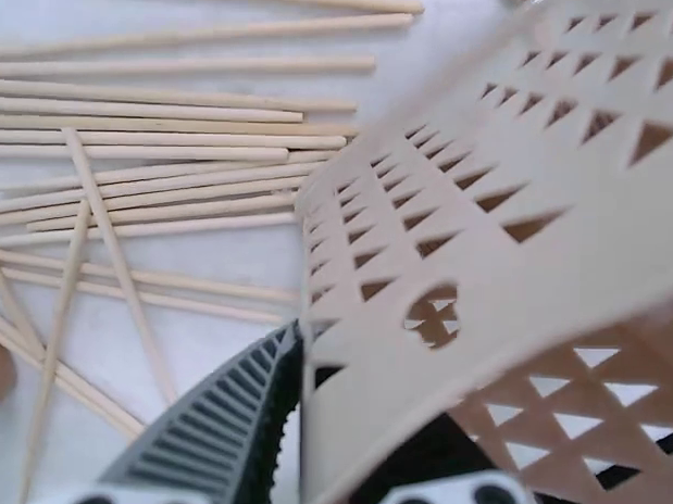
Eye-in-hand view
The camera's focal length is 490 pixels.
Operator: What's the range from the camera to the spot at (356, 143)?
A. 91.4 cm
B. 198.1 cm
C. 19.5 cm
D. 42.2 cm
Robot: C
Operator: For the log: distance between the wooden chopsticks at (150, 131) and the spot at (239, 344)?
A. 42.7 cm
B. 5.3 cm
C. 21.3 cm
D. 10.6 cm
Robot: D
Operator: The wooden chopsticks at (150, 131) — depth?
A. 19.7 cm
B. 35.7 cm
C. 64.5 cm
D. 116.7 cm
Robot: A
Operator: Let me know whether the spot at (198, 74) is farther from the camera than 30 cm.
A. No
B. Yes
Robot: A
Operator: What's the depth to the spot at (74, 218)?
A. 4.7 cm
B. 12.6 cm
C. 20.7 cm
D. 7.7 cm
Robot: C
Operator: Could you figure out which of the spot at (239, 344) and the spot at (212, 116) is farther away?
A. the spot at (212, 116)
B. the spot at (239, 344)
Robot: B
